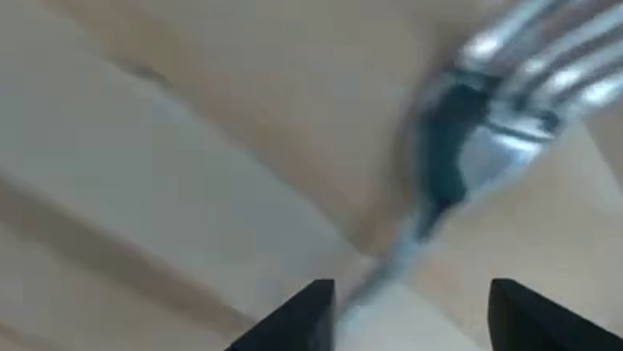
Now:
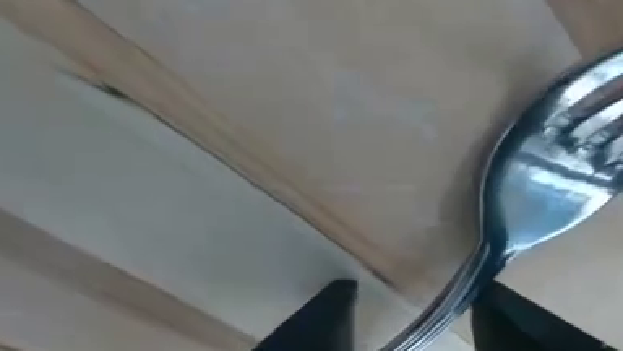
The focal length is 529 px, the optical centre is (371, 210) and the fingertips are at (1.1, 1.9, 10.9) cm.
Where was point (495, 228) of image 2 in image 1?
[433, 184]
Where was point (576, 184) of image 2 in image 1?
[505, 136]
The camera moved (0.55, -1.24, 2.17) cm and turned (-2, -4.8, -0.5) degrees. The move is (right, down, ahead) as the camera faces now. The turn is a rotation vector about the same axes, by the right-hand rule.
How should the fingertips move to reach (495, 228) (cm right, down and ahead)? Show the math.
In image 1: (433, 184)
Lens distortion: small
Corrected for the turn = (433, 184) rotated by (2, 4.8, 0.5) degrees = (479, 166)
Parallax in y = 166 - 228 = -62 px
Pixels from centre = 166 - 210 = -44 px
Depth = (focal length * move down - pixels from centre * move ahead) / parallax = (529 * (-1.24) - (-44) * 2.17) / (-62) = (-655.96 - (-95.48)) / (-62) = -560.48 / (-62) = 9.0 cm
Right of the camera = (x - centre x) * depth / focal length = (495 - 371) * 9.0 / 529 = 2.1 cm
Down from the camera = (y - centre y) * depth / focal length = (228 - 210) * 9.0 / 529 = 0.3 cm
Offset = (right, down, depth) - fingertips = (2.1, 0.3, 9.0) - (1.1, 1.9, 10.9) = (1.0, -1.6, -1.9) cm
Is that point where the fingertips would close? no
